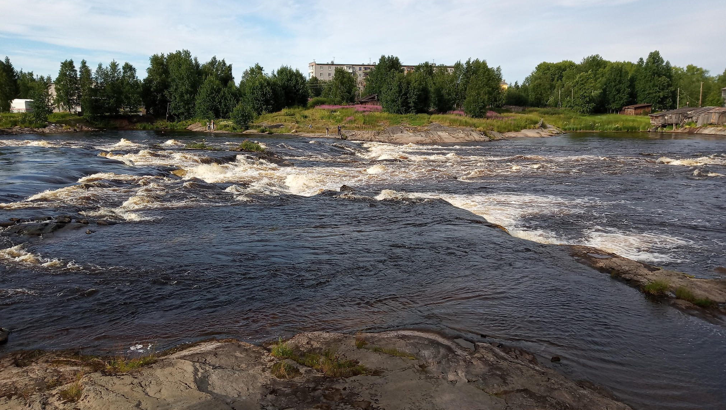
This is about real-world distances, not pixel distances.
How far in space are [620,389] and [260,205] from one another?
13.6 meters

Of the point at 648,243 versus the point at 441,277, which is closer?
the point at 441,277

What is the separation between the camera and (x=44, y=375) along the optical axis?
17.5ft

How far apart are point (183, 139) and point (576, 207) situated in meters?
41.6

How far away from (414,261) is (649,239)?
7451mm

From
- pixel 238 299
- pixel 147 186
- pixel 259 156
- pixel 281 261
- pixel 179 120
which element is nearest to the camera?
pixel 238 299

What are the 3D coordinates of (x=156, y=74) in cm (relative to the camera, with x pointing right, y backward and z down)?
(-3815, -7846, -2407)

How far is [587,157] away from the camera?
114 feet

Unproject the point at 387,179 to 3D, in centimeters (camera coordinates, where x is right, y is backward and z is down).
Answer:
(142, -2446, -146)

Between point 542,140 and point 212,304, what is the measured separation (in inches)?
2161

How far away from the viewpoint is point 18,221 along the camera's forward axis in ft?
41.6

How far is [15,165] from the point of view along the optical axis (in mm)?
23750

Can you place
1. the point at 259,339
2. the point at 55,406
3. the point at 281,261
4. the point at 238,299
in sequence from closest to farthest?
the point at 55,406
the point at 259,339
the point at 238,299
the point at 281,261

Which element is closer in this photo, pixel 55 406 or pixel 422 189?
pixel 55 406

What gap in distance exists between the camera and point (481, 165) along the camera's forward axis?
30456 millimetres

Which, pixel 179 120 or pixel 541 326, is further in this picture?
pixel 179 120

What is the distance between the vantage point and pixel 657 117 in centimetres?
6873

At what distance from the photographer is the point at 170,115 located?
78533 millimetres

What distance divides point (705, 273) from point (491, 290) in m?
5.59

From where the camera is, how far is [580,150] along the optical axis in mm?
41953

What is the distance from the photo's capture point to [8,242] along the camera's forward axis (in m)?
11.1

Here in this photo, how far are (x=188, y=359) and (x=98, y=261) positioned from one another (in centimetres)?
596

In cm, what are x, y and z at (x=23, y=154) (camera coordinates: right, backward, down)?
(-2332, -2910, -347)
